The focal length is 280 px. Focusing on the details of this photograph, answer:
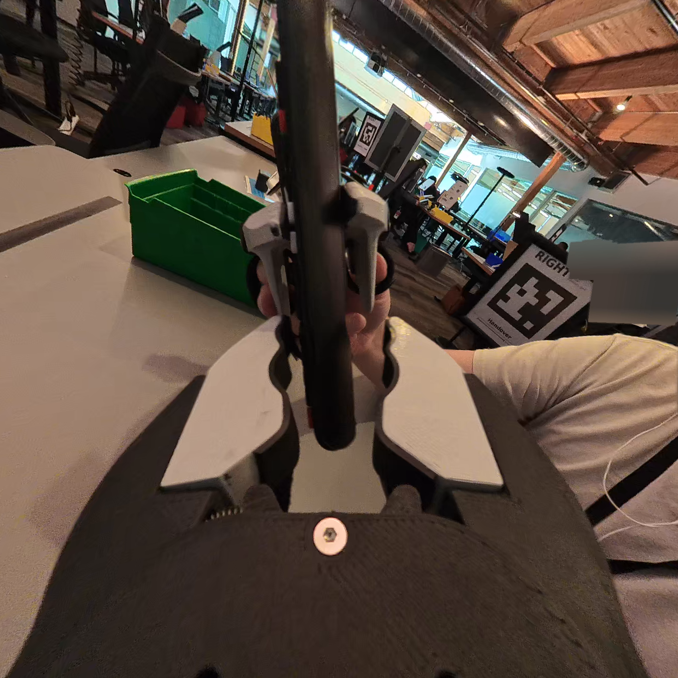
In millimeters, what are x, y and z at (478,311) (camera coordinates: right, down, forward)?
(431, -85, 881)

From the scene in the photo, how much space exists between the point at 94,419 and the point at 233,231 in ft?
1.455

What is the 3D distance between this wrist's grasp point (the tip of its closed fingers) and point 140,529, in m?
0.107

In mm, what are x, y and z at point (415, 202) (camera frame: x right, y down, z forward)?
(1169, -2086, 4348)

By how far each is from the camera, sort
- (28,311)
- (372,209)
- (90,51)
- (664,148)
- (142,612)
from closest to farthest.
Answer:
(142,612) < (372,209) < (28,311) < (90,51) < (664,148)

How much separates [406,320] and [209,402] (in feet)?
8.780

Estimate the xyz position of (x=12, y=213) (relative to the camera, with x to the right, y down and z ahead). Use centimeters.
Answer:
(-42.3, -16.2, 36.9)

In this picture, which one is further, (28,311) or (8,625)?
(28,311)

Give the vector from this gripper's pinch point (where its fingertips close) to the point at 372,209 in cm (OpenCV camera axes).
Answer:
(1.4, -4.2, -3.3)

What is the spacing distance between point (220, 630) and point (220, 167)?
1330mm

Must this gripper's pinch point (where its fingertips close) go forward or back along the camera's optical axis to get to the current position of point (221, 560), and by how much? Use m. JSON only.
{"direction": "back", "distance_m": 0.098}

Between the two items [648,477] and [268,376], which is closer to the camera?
[268,376]

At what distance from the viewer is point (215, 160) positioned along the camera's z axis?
3.680 feet

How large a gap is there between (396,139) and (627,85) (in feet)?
14.695

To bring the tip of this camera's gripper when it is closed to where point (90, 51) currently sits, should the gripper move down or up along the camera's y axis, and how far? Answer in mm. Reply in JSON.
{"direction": "up", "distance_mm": 3825}

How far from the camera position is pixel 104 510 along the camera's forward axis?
0.185ft

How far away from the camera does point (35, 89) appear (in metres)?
2.518

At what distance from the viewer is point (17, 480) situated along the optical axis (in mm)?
192

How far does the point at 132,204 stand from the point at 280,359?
0.408 meters

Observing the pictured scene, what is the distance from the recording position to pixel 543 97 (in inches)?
192.89

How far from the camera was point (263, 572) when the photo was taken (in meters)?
0.045

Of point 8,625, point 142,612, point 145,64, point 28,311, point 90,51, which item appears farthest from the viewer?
point 90,51

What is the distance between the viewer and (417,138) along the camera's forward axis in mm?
1644

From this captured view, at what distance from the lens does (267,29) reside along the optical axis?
4904 millimetres

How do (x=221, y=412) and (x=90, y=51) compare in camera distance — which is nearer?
(x=221, y=412)

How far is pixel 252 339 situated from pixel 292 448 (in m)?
0.047

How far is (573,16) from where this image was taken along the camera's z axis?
127.84 inches
